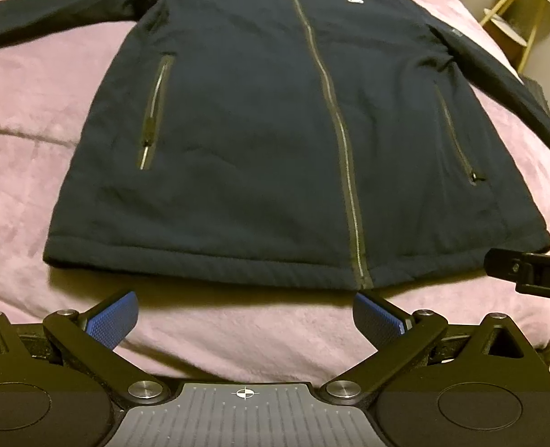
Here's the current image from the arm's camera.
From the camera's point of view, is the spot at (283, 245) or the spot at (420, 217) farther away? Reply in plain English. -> Between the spot at (420, 217) and the spot at (283, 245), the object deeper in the scene is the spot at (420, 217).
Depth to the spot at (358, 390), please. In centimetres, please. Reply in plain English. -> The scene depth at the spot at (358, 390) is 6.4 cm.
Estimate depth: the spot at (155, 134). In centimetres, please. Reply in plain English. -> The spot at (155, 134) is at a depth of 27.6 cm.
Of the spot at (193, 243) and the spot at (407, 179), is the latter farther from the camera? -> yep
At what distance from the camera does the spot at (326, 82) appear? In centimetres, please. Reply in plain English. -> Measured from the camera, the spot at (326, 82) is 35.8 cm away.
